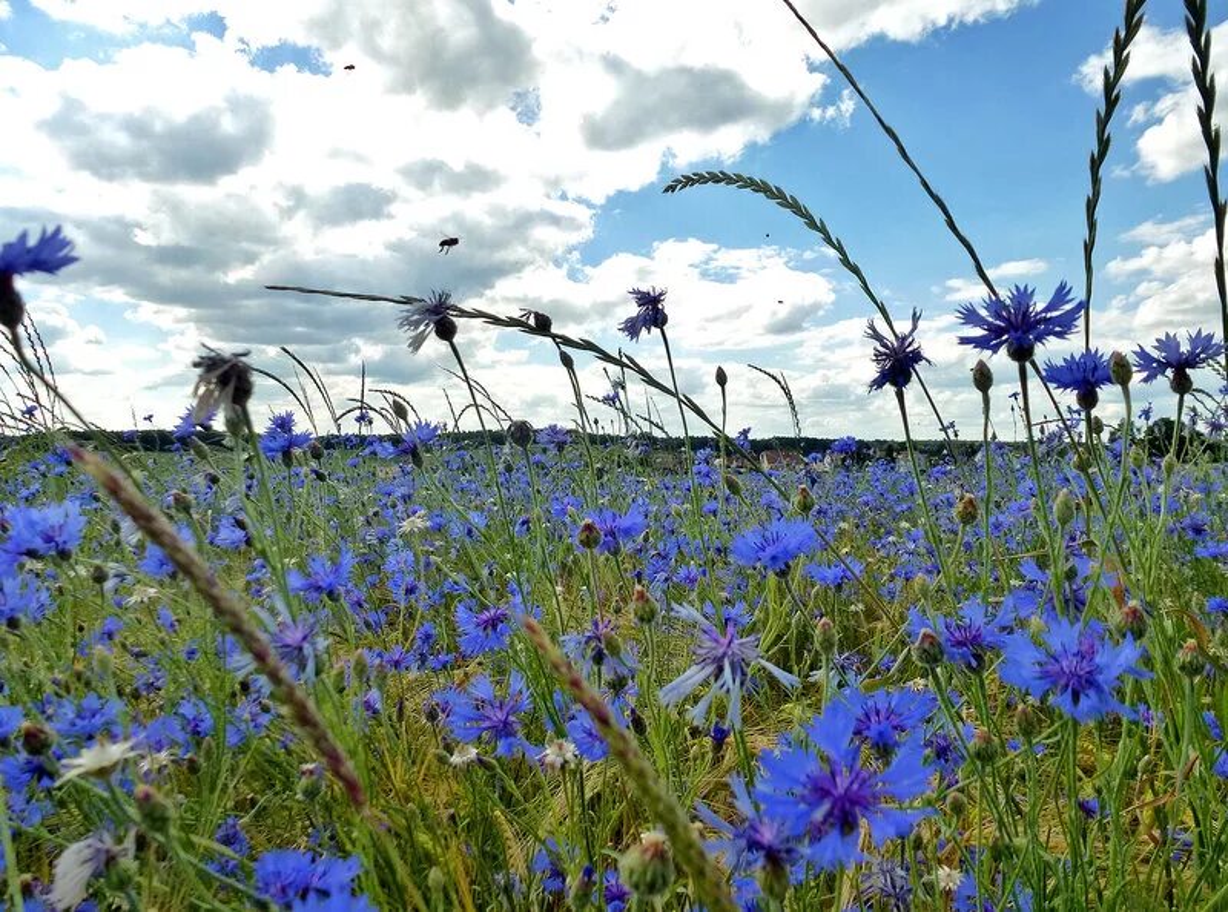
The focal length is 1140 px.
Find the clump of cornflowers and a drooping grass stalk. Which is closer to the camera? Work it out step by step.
Clump of cornflowers: at (840, 789), depth: about 30.5 cm
Drooping grass stalk: at (229, 617), depth: about 20.4 cm
Compare the depths: 20.4 < 30.5
Closer to the camera: drooping grass stalk
